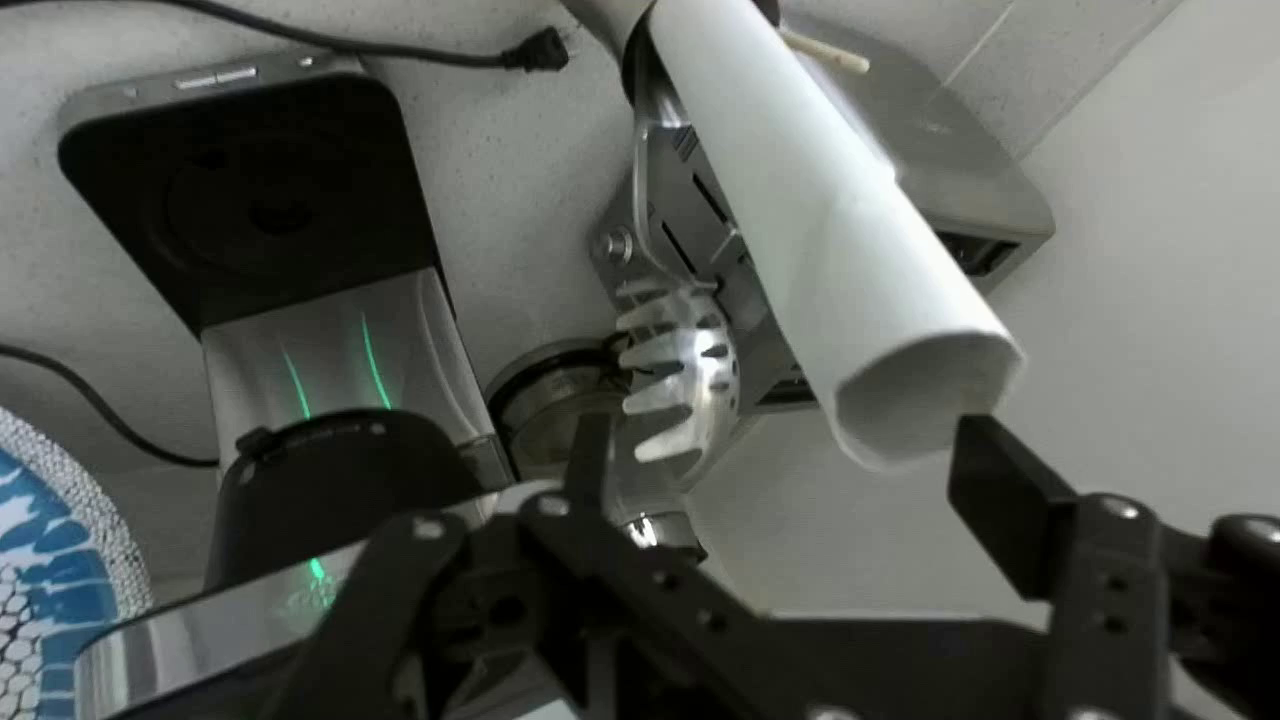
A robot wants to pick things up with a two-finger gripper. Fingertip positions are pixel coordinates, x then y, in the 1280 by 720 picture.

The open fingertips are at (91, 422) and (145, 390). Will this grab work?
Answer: Yes

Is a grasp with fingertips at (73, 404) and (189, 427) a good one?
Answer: Yes

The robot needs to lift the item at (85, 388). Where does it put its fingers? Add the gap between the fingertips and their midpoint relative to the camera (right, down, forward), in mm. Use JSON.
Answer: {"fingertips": [[75, 416], [141, 390]], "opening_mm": 47, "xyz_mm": [-381, 29, 521]}

